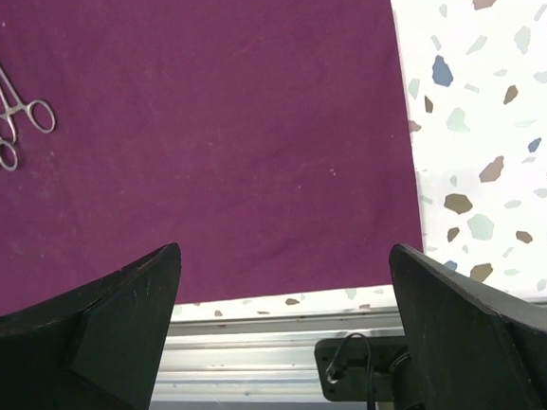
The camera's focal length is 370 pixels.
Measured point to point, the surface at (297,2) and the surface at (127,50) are 139 millimetres apart.
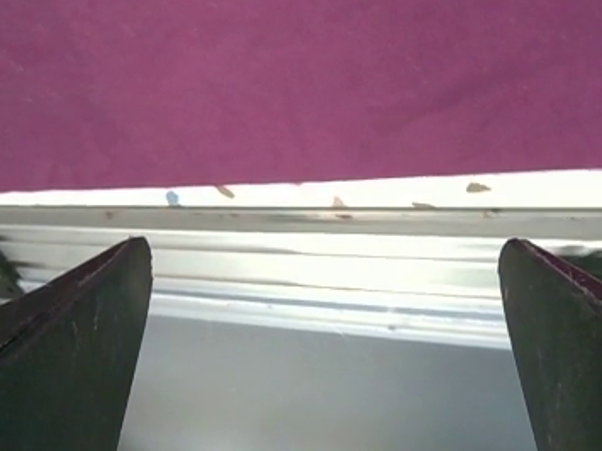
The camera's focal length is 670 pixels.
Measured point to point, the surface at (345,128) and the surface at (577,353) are 228 millimetres apart.
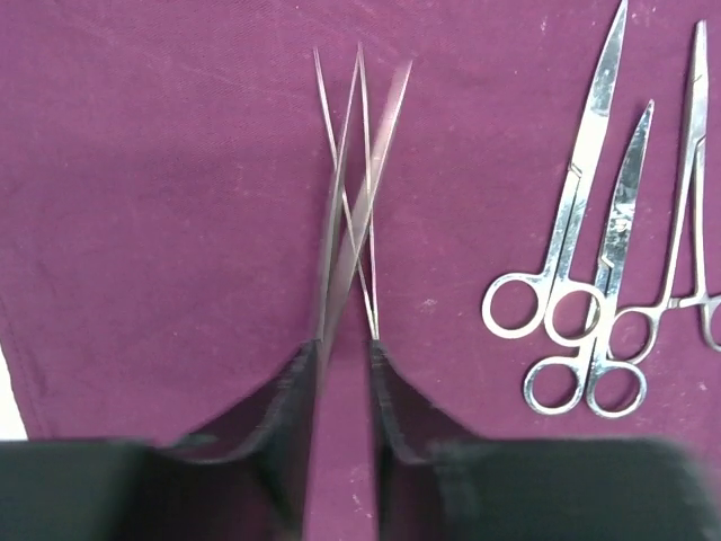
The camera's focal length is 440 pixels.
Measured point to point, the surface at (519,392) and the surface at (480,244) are 71 millimetres apart.
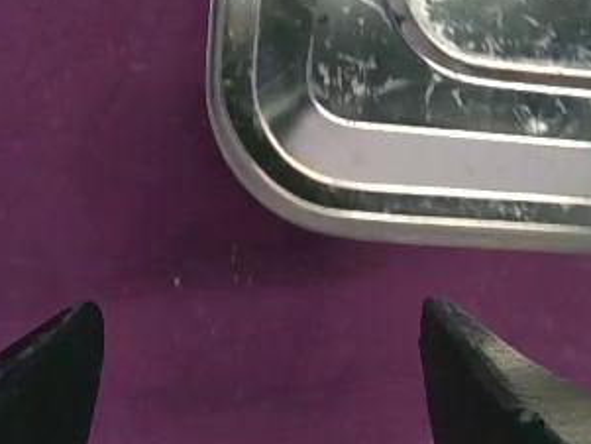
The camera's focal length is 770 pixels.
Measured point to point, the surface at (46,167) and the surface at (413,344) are 97 millimetres apart.
